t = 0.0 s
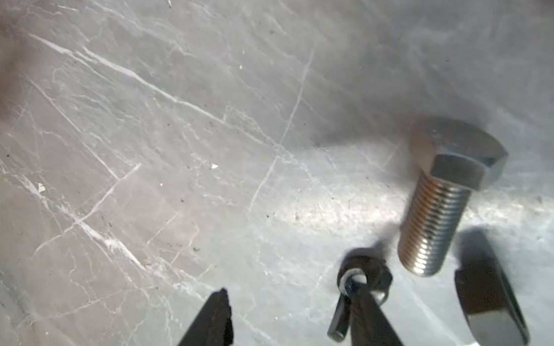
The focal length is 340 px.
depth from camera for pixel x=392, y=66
About 11.1 cm.
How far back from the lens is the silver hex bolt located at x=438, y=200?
About 10.5 cm.
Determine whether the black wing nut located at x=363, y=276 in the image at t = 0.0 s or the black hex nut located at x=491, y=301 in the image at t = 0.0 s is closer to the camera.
The black hex nut.
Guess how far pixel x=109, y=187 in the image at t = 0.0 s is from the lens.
About 19.6 cm.
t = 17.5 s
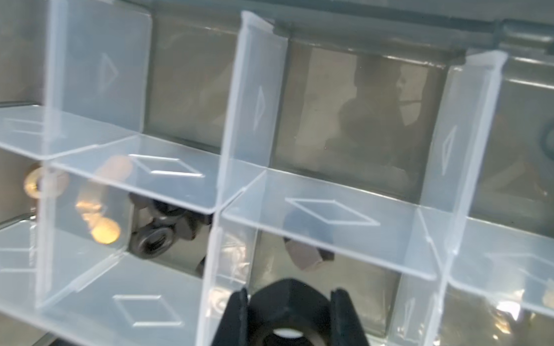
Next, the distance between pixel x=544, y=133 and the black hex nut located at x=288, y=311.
About 12.3 cm.
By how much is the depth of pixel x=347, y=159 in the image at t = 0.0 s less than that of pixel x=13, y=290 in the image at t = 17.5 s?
3.2 cm.
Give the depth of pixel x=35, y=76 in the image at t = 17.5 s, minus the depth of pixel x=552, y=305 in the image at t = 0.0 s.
7.2 cm.
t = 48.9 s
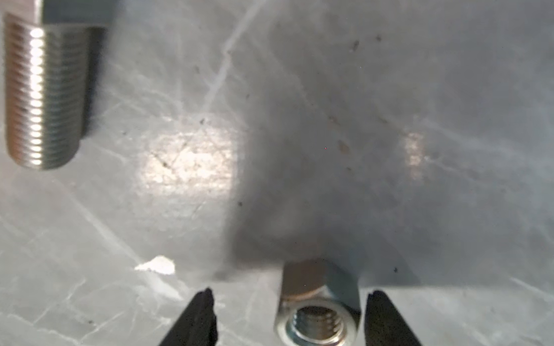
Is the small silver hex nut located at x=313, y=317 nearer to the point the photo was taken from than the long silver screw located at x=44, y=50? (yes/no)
No.
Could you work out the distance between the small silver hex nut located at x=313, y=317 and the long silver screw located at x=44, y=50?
About 9.5 cm.
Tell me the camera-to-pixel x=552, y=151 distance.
About 8.2 cm.
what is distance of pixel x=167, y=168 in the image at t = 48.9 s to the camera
About 9.8 cm.
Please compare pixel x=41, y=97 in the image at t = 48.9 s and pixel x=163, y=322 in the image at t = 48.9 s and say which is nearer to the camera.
Pixel x=41, y=97 in the image at t = 48.9 s.
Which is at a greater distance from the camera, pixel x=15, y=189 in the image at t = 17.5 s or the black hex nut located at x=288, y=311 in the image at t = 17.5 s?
Pixel x=15, y=189 in the image at t = 17.5 s.
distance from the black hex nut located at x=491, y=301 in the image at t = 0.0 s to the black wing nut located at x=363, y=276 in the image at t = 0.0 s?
About 4.6 cm.
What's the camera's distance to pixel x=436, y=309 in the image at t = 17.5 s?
About 10.4 cm.
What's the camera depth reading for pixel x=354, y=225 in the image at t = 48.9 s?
About 10.0 cm.
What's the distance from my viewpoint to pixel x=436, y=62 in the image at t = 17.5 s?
About 13.4 cm.
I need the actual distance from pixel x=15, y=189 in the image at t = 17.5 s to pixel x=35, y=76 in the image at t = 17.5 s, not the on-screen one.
About 6.3 cm.
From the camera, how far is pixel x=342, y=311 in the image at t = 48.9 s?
About 10.2 cm.
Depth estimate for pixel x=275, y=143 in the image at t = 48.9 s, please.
About 9.1 cm.
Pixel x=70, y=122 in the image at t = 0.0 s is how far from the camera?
About 19.0 cm.
